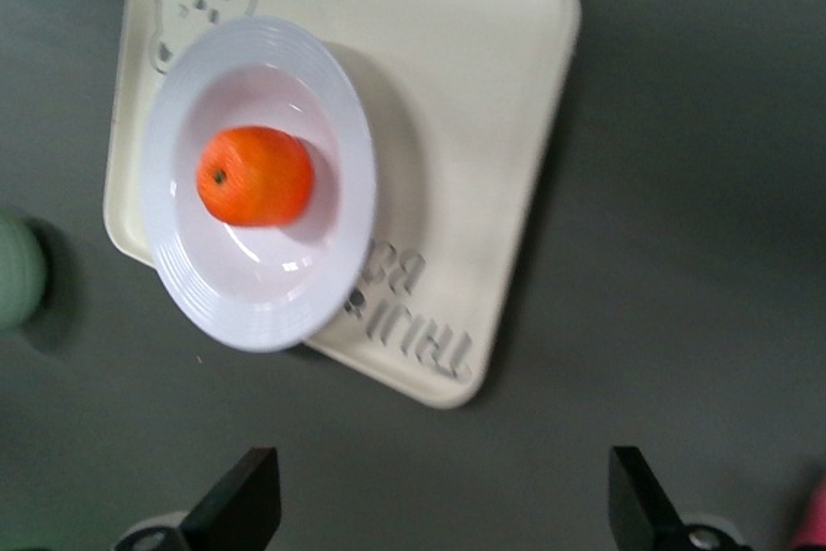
Check whether the width of the orange is under 6.3 in. -> Yes.
Who's closer to the camera, the plate at <260, 287> or the orange? -> The orange.
